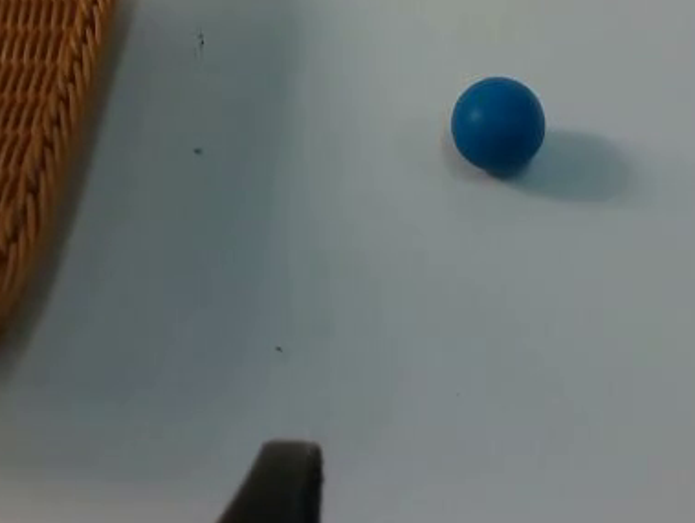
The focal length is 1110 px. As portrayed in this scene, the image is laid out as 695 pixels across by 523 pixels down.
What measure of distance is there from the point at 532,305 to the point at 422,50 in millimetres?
158

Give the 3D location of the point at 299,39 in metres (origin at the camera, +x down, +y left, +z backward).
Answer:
(-0.111, 0.024, -0.556)

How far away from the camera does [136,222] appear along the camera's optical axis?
486 mm

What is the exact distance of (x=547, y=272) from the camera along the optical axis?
0.469 metres

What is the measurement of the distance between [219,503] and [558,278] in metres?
0.168

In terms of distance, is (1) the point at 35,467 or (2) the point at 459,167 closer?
(1) the point at 35,467

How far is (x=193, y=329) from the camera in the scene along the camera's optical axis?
453 millimetres

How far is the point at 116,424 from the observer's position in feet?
1.401

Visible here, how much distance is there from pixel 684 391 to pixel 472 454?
88 millimetres

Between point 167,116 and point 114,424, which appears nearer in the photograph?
point 114,424

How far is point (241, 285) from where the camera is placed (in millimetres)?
466

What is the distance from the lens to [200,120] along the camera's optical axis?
1.715 ft

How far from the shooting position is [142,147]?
0.512 metres

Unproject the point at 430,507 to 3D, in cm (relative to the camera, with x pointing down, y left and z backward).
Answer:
(8.9, -3.0, -40.7)

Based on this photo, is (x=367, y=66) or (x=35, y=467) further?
(x=367, y=66)

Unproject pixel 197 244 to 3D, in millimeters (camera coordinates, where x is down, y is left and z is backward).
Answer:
(-7, 64, -479)

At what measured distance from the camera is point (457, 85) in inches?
21.13

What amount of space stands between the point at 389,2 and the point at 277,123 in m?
0.101

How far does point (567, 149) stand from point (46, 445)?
26.0 cm

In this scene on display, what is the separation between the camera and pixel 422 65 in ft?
1.786

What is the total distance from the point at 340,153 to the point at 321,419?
5.40 inches
